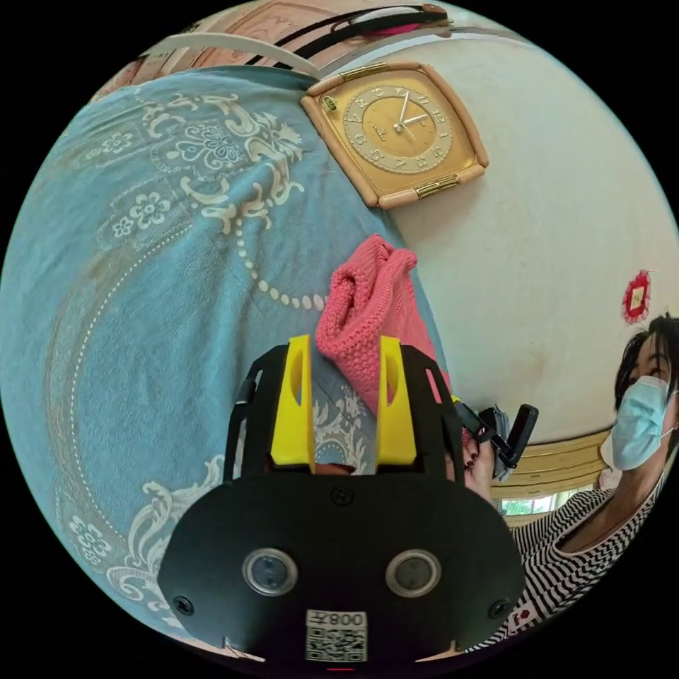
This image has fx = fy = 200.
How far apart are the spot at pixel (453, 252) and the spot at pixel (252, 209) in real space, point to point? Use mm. 651
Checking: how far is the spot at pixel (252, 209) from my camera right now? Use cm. 18.2
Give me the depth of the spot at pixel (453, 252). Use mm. 579
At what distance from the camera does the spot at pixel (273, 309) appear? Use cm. 20.0
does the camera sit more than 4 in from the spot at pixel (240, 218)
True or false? true
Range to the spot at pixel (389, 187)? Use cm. 39.5
